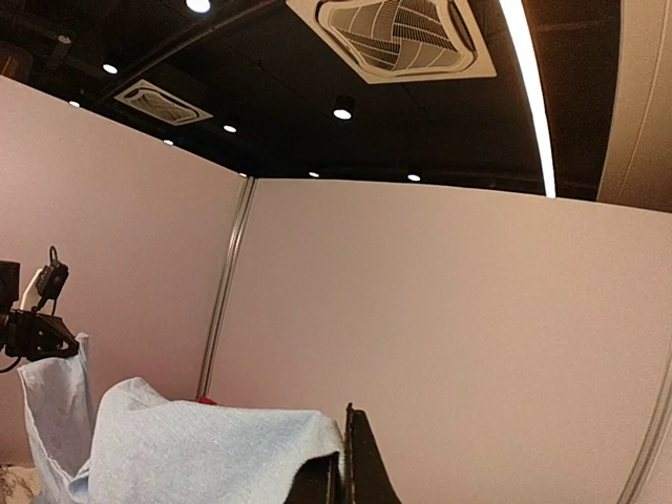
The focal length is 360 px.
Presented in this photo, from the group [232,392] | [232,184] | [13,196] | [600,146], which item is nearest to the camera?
[13,196]

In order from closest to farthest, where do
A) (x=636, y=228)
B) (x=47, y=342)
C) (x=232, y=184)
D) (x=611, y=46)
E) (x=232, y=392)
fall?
(x=47, y=342)
(x=636, y=228)
(x=232, y=392)
(x=232, y=184)
(x=611, y=46)

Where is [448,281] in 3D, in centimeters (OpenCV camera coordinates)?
(25.9, 6.9, 74.4)

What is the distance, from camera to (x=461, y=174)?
3552 millimetres

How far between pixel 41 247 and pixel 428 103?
268.6 centimetres

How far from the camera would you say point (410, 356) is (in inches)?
29.88

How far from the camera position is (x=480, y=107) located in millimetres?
2457

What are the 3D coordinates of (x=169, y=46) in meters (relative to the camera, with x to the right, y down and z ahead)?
(-1.233, -1.583, 2.342)

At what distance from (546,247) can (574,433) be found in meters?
0.37

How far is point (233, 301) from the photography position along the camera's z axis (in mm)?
1133

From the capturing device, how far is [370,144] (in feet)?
11.43

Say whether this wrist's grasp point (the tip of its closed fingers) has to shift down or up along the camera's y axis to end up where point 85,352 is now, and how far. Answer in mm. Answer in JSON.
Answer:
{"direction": "down", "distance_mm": 84}

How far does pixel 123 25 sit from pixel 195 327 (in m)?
2.67

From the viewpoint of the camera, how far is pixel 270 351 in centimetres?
100.0

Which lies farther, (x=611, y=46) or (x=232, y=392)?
(x=611, y=46)

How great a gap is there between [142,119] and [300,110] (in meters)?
1.79

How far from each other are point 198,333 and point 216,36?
7.294 feet

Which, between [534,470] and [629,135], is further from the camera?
[629,135]

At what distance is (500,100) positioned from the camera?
2.30m

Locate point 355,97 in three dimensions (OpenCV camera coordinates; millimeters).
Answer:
(226, -1233, 2756)

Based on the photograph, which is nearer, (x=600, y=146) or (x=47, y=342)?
(x=47, y=342)

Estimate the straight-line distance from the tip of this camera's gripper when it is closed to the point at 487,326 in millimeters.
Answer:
673

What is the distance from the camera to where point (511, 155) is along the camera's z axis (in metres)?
2.94

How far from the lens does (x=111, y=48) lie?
8.280 ft

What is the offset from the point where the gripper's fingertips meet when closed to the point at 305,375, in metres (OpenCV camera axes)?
(-0.060, 0.279, 0.821)

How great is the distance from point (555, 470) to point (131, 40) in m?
3.59

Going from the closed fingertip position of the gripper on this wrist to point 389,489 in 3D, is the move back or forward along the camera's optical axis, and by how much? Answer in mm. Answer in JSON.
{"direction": "back", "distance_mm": 34}
